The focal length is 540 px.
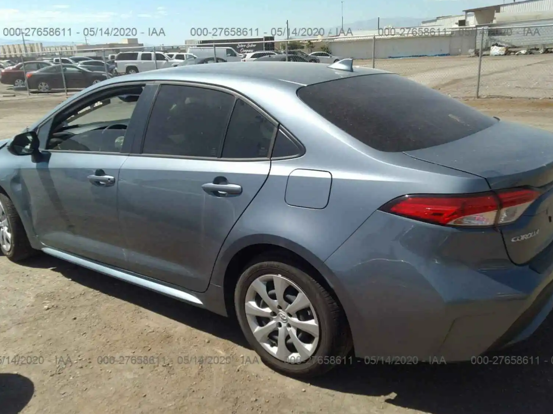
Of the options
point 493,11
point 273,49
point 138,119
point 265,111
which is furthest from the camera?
point 493,11

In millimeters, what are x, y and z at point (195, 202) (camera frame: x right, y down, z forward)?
(-488, -24, 3277)

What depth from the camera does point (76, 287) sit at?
4.50 metres

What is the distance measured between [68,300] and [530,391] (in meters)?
3.32

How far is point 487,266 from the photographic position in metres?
2.51

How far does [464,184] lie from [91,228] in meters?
2.74

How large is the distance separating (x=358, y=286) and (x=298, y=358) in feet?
2.13

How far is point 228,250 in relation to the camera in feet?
10.3

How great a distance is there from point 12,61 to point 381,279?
37.5 metres

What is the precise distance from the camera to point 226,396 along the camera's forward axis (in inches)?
118

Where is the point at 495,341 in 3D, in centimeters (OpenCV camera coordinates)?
(106, 65, 260)

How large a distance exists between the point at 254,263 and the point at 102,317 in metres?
1.54

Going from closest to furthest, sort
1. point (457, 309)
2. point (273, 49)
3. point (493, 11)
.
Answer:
point (457, 309) → point (273, 49) → point (493, 11)

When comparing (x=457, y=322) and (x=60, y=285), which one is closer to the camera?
(x=457, y=322)

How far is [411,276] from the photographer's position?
2537 mm

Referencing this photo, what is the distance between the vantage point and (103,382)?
10.4 feet

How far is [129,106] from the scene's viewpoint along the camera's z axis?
426 centimetres

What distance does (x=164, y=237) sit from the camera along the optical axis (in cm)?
350

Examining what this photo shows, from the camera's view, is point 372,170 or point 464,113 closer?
point 372,170

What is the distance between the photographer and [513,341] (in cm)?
270

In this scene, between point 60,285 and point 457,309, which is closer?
point 457,309

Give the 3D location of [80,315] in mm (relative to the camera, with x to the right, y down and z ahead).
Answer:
(-1464, 810, 4010)

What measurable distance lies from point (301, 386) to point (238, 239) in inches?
36.1
